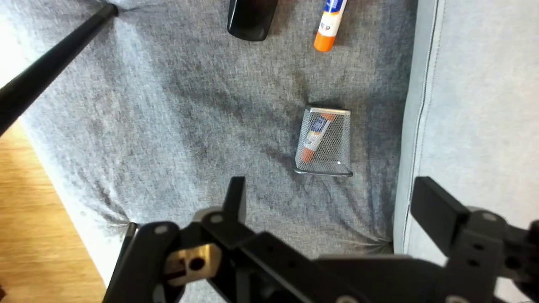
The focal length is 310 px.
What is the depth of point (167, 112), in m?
0.536
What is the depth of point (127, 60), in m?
0.506
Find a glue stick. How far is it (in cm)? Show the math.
Pixel: (313, 139)
Endpoints: (302, 159), (327, 113)
Apparent size = √((327 - 302)² + (159 - 113)²) = 52 px
Real size ≈ 9.7 cm
Distance = focal length × real size / apparent size = 310 × 9.7 / 52 = 57.8 cm
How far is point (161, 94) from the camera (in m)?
0.519
